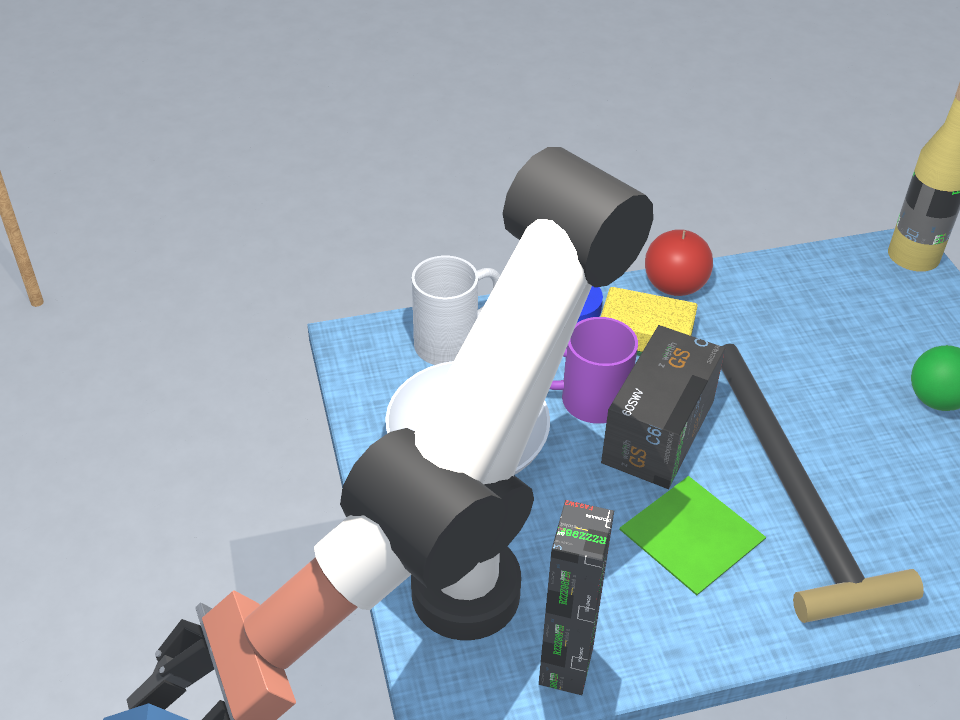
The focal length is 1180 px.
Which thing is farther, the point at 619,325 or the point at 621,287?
the point at 621,287

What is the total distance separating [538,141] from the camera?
3135 millimetres

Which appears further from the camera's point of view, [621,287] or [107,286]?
[107,286]

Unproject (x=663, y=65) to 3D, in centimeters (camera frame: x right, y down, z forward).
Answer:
(53.0, -85.1, 341.4)

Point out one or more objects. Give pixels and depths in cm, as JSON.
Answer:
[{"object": "tile", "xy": [692, 534], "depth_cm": 109.4}, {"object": "mug", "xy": [445, 314], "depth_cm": 119.6}]

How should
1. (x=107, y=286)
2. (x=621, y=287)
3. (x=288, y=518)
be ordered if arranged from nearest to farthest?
(x=621, y=287)
(x=288, y=518)
(x=107, y=286)

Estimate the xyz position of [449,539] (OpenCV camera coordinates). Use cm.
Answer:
(-1.9, 11.1, 73.2)

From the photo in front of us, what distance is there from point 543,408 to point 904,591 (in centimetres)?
36.7

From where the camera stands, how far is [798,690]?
2.004 m

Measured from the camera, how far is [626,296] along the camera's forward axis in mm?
1276

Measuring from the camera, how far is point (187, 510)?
225.4 centimetres

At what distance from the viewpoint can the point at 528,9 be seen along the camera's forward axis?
363.3 cm

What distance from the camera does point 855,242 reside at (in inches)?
55.31

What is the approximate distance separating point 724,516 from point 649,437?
0.104 metres

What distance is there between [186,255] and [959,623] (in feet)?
6.979

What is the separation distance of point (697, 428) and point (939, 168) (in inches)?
15.91

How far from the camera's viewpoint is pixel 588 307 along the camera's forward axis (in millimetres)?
1289

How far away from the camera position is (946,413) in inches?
47.68
